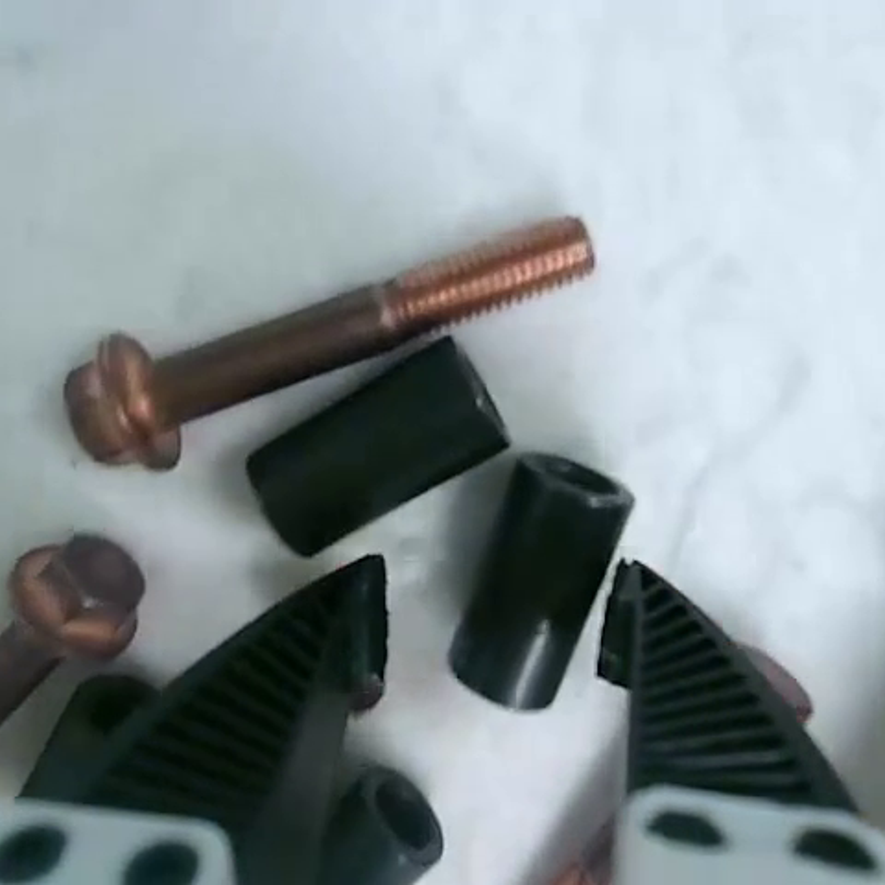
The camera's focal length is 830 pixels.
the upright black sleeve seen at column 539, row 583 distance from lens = 5 inches
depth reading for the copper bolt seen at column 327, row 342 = 4 inches
